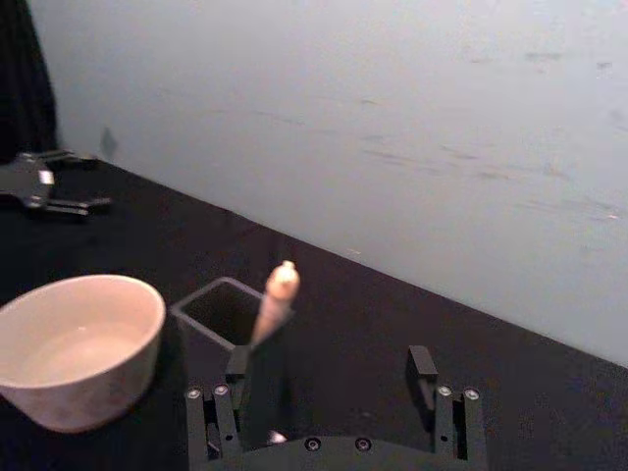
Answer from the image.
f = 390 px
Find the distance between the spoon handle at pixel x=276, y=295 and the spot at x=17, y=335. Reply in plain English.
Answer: Straight-line distance, the spoon handle at pixel x=276, y=295 to the spot at x=17, y=335: 0.239 m.
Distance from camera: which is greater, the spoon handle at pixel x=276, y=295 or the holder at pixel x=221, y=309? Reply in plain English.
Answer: Comparing how far the spoon handle at pixel x=276, y=295 and the holder at pixel x=221, y=309 are from the camera, the farther is the holder.
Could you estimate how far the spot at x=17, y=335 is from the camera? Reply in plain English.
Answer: Along the camera's viewing axis, the spot at x=17, y=335 is 0.313 m out.
